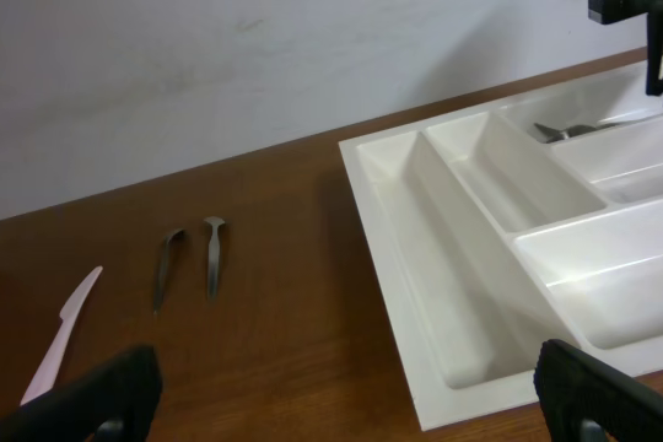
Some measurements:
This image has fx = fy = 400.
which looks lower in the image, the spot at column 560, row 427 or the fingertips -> the spot at column 560, row 427
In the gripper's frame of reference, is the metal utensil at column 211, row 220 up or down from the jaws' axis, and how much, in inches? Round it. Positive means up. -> -5
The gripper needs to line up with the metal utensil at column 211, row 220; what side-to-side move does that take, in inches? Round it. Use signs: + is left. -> 7
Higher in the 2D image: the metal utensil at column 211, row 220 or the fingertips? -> the metal utensil at column 211, row 220
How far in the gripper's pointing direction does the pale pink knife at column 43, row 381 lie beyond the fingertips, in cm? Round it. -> 17
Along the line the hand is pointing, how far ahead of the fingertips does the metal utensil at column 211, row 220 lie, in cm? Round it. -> 36
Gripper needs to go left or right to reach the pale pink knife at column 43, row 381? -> left
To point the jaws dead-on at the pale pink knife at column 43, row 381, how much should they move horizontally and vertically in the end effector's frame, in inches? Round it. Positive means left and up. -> 10, -8
